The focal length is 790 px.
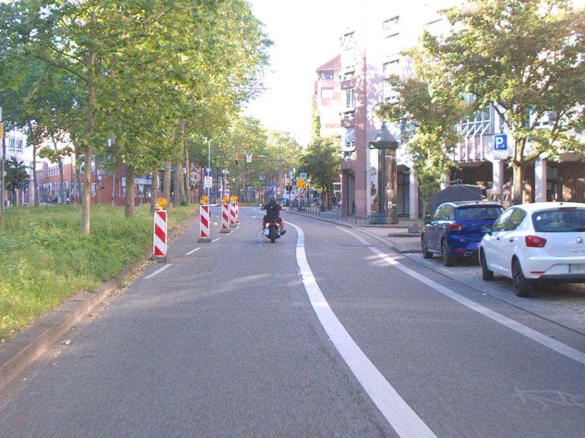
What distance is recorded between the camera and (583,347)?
867cm

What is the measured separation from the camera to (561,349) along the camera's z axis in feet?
27.9

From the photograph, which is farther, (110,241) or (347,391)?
(110,241)

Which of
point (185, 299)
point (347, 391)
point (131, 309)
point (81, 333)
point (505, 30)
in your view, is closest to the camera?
point (347, 391)

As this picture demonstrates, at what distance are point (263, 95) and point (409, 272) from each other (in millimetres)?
38036

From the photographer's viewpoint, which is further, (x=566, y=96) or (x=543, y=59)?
(x=543, y=59)

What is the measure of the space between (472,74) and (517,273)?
1190 centimetres

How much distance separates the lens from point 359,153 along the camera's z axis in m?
56.4

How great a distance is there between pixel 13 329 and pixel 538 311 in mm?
7271

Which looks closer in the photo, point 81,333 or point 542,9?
point 81,333

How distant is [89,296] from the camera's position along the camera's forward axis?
1078 cm

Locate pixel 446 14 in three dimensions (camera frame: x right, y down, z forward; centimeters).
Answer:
(447, -568, 2319)

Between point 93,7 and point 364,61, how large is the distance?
39157 millimetres

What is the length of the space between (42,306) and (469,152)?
3955 cm

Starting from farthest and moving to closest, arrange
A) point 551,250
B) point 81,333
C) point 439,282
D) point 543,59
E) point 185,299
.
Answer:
point 543,59, point 439,282, point 551,250, point 185,299, point 81,333

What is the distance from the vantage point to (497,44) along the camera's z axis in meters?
21.7

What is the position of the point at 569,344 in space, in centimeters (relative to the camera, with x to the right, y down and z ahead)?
(300, 129, 882)

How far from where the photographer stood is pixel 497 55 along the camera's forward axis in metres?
21.6

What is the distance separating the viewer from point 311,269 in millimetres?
17163

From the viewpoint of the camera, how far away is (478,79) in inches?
919

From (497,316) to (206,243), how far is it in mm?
16468

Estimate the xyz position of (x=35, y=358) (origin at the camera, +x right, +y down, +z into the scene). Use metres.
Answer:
(-2.37, 1.22, 7.22)

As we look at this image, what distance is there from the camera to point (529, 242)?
12.8m
